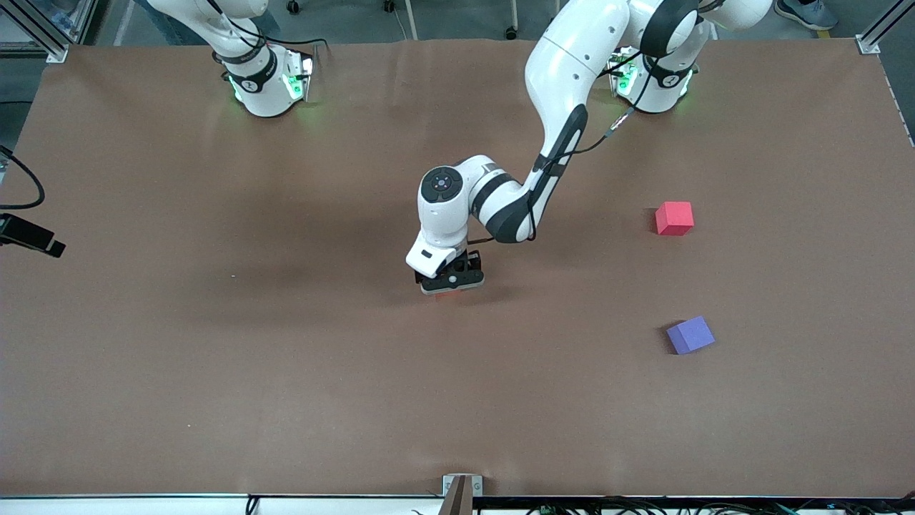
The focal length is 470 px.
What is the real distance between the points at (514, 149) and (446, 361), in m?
0.579
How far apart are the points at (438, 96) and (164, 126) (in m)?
0.755
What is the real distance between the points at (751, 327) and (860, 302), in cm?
26.4
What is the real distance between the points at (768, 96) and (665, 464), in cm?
101.9
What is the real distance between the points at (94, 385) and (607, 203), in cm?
126.5
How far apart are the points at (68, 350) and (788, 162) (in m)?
1.808
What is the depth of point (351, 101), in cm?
131.0
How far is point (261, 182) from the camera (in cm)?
122.5
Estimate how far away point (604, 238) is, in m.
1.154
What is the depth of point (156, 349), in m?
1.075
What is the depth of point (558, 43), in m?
0.705
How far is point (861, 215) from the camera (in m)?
1.159
